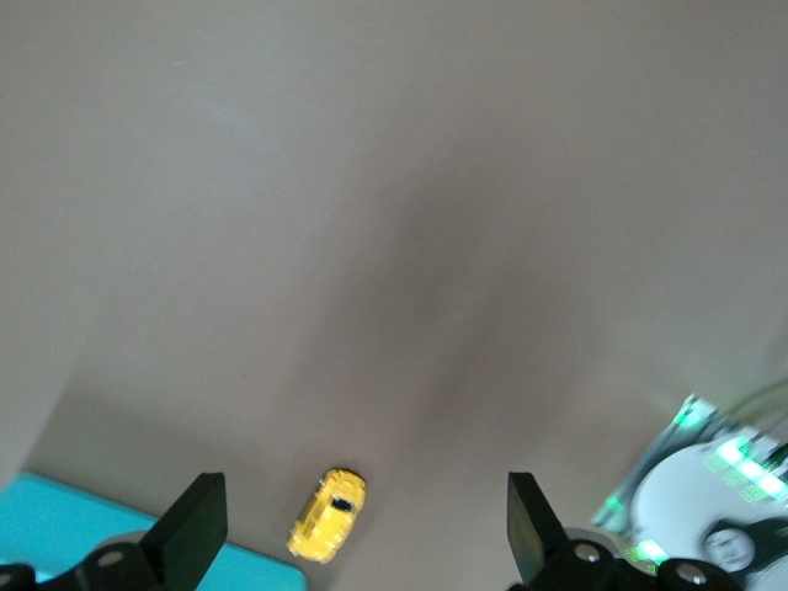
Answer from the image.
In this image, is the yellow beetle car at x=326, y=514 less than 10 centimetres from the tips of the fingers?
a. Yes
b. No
b. No
